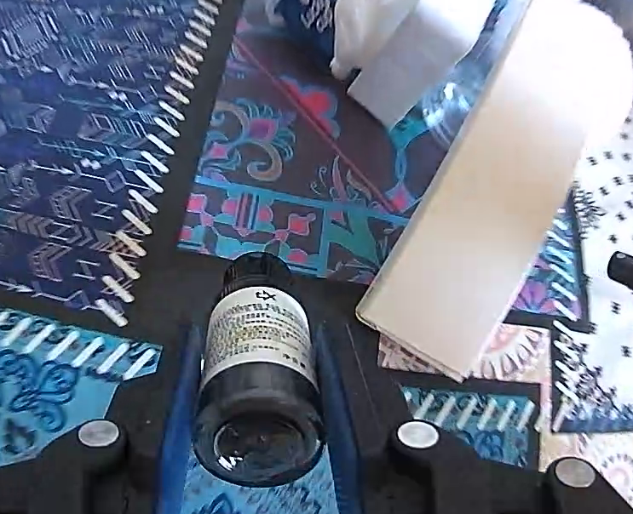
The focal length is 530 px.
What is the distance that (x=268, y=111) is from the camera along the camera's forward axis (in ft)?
0.79

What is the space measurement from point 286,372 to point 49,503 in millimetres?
53

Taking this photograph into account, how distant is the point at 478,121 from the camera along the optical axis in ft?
0.63

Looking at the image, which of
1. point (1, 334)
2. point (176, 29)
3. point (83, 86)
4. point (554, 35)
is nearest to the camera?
point (1, 334)

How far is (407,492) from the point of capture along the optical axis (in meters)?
0.07

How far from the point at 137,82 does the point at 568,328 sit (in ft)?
0.78

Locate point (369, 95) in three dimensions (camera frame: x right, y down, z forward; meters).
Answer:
(0.026, -0.075, 0.238)

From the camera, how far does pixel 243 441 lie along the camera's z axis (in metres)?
0.10

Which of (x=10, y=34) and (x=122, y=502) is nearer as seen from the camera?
(x=122, y=502)

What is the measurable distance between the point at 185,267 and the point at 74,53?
0.427 ft

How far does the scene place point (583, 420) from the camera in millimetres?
212

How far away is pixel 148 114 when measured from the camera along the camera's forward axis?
0.22 m

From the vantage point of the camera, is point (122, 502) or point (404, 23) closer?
point (122, 502)

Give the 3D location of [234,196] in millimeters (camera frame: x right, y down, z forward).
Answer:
(-34, -26, 218)

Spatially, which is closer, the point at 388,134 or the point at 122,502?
the point at 122,502

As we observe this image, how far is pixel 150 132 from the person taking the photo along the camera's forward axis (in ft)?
0.72

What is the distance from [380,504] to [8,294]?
6.60 inches

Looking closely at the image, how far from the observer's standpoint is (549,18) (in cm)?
19.3

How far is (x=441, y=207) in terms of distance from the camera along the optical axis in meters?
0.19

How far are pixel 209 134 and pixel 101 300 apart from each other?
0.09m

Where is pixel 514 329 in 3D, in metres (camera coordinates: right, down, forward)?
(0.089, 0.034, 0.223)

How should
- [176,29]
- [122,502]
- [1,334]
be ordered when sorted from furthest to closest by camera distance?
[176,29] → [1,334] → [122,502]

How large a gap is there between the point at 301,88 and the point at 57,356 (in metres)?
0.17
